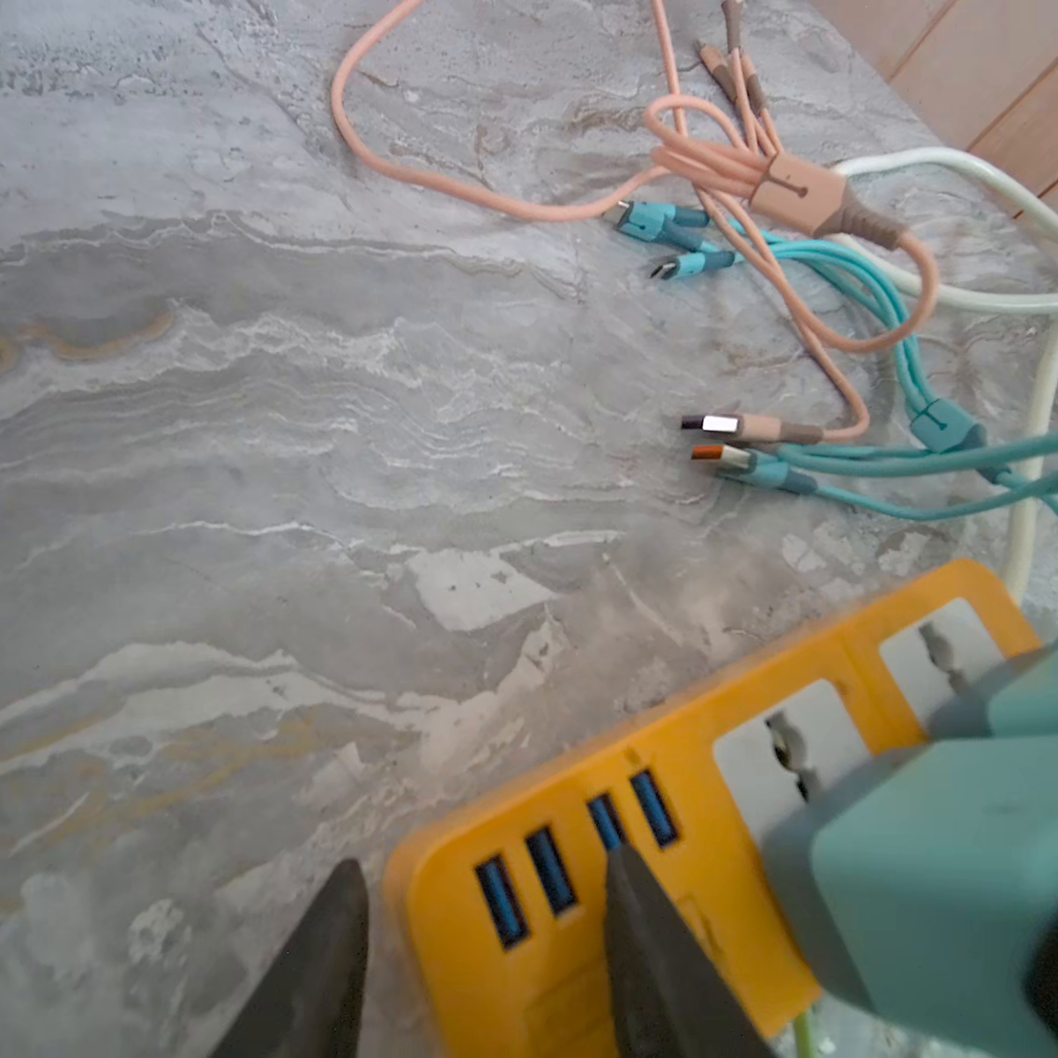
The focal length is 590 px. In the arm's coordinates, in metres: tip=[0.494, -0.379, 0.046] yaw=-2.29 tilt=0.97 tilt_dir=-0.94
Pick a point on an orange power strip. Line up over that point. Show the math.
Orange power strip: pixel (493, 883)
Spot straight below the gripper: (487, 876)
Gap right in the picture ≈ -0.002 m
Gap up in the picture ≈ -0.001 m
Picture right, in the arm's axes = (cos(yaw), sin(yaw)) = (cos(-2.29), sin(-2.29)) = (-0.659, -0.752)
Picture up, in the arm's axes = (-sin(yaw), cos(yaw)) = (0.752, -0.659)
Move = gap right × picture right + gap up × picture up = -0.002 × (-0.659, -0.752) + (-0.001) × (0.752, -0.659) = (0.001, 0.002) m
Target = tip + move = (0.494, -0.379) + (0.001, 0.002) = (0.495, -0.377) m
Length of the move = √(0.001² + 0.002²) = 0.002 m
Already lined up (within 0.02 m)? 0.002 < 0.02, so yes
